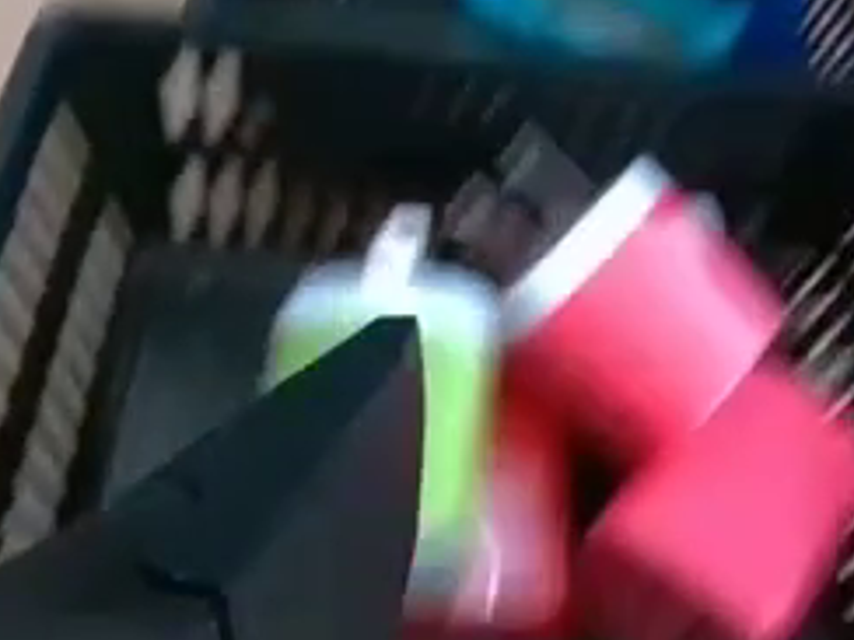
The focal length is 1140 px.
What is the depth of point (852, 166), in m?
0.212
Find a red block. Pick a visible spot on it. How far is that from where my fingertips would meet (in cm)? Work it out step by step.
Where the fingertips would meet: at (689, 353), depth ≈ 10.9 cm
Red block: at (708, 557), depth ≈ 15.6 cm
Forward = object depth - fingertip depth = 15.6 - 10.9 = 4.7 cm
Right of the fingertips ≈ 0.7 cm
Down from the fingertips ≈ 3.6 cm
Total distance = sqrt(forward^2 + right^2 + down^2) = sqrt(4.7^2 + 0.7^2 + 3.6^2) = 6.0 cm
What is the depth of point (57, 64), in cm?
18.5
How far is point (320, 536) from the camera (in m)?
0.073
